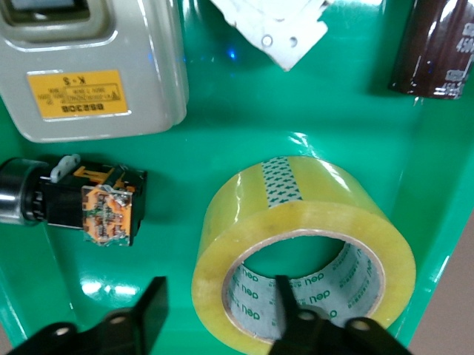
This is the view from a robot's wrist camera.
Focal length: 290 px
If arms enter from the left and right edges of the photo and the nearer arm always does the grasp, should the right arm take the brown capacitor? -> yes
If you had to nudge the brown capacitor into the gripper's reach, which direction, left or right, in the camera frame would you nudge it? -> left
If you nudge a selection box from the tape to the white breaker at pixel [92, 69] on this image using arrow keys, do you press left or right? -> left
